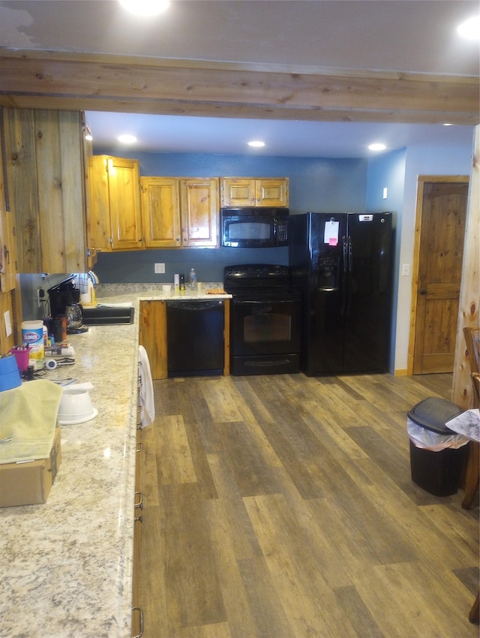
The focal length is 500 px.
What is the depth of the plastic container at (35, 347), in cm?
242.0
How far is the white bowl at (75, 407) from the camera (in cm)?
173.1
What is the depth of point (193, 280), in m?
5.402
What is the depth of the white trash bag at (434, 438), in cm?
277.0
